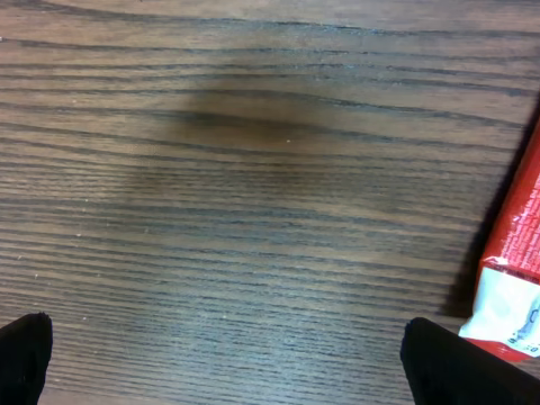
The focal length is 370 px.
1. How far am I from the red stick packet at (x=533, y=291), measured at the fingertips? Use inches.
3.7 in
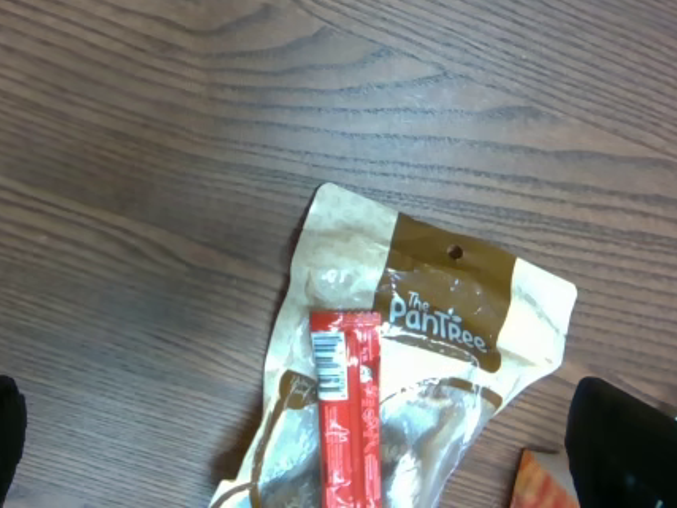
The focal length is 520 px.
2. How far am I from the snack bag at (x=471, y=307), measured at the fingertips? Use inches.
7.3 in
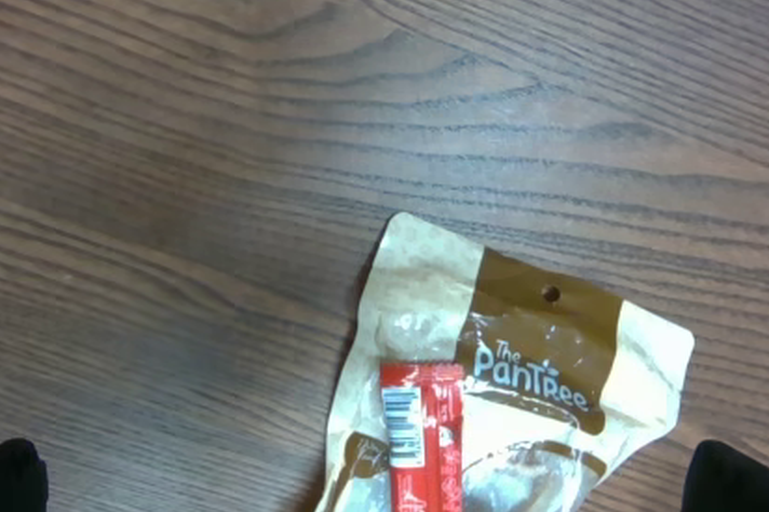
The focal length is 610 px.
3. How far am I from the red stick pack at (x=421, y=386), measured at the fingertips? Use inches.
6.0 in
